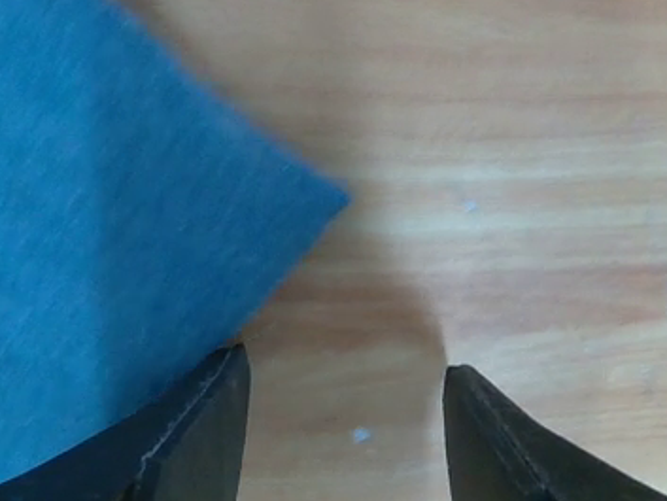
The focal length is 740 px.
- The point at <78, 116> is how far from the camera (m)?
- 0.137 m.
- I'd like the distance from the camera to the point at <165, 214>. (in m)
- 0.142 m.
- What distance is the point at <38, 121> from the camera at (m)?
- 0.136 m.
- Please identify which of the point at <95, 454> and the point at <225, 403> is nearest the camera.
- The point at <95, 454>.
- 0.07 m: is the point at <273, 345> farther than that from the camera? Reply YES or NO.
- YES.
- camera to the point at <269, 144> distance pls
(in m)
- 0.142 m.
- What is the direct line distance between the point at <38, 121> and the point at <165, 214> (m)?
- 0.028 m.
